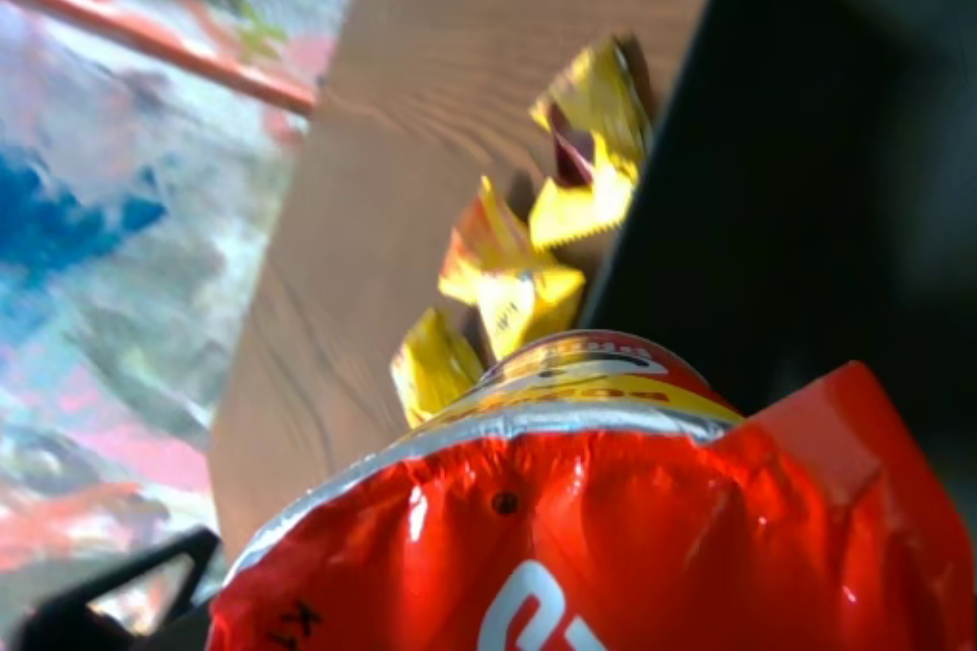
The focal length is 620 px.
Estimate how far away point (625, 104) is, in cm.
26.1
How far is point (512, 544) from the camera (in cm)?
6.5
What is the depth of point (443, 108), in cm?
42.3
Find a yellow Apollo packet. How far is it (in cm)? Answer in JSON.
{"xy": [437, 366], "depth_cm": 31.2}
